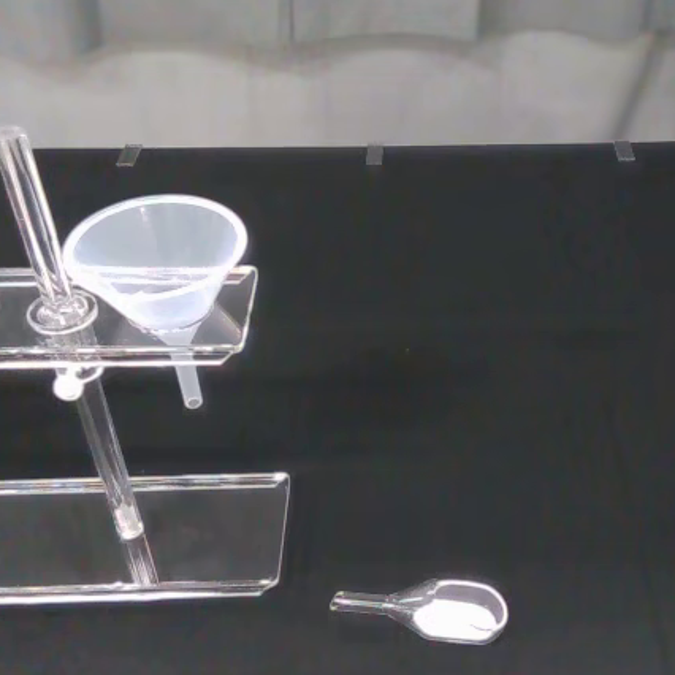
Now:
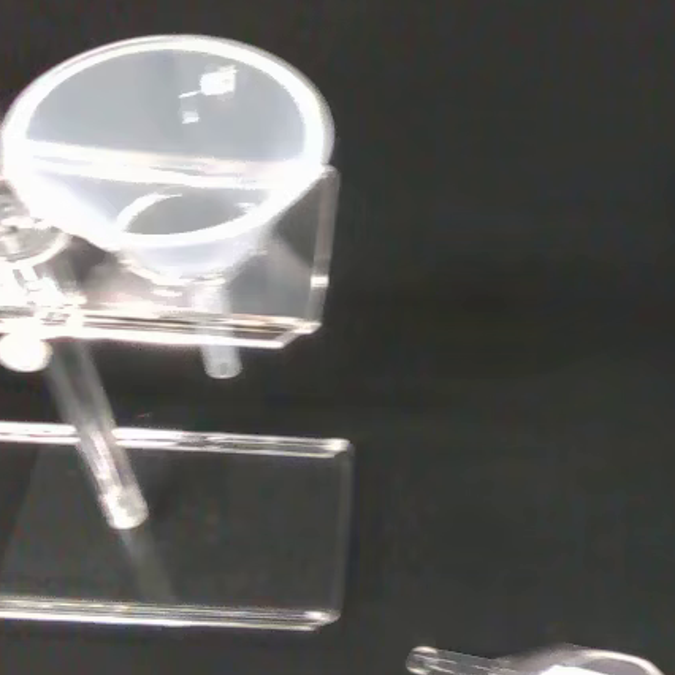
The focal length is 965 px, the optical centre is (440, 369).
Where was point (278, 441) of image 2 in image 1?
[238, 477]
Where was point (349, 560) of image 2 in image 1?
[287, 549]
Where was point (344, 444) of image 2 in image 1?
[284, 476]
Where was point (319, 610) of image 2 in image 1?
[264, 579]
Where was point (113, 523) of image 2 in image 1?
[122, 536]
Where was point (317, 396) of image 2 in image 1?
[264, 449]
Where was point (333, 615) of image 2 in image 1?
[276, 582]
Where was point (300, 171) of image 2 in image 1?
[228, 261]
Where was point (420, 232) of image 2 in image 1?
[339, 339]
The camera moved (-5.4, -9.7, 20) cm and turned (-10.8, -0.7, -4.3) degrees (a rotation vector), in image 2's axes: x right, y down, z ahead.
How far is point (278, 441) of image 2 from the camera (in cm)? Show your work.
Same point in image 1: (238, 477)
Lens distortion: small
Corrected for the turn = (238, 477) rotated by (10.8, 0.7, 4.3) degrees = (250, 280)
Parallax in y = 280 - 441 = -161 px
Pixels from centre = 280 - 369 = -89 px
Depth = (focal length × move down - pixels from centre × move ahead) / parallax = (965 × (-9.7) - (-89) × 20) / (-161) = (-9360.5 - (-1780)) / (-161) = -7580.5 / (-161) = 47.1 cm
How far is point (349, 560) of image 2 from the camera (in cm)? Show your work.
Same point in image 1: (287, 549)
Lens distortion: small
Corrected for the turn = (287, 549) rotated by (10.8, 0.7, 4.3) degrees = (295, 354)
Parallax in y = 354 - 560 = -206 px
Pixels from centre = 354 - 369 = -15 px
Depth = (focal length × move down - pixels from centre × move ahead) / parallax = (965 × (-9.7) - (-15) × 20) / (-206) = (-9360.5 - (-300)) / (-206) = -9060.5 / (-206) = 44.0 cm
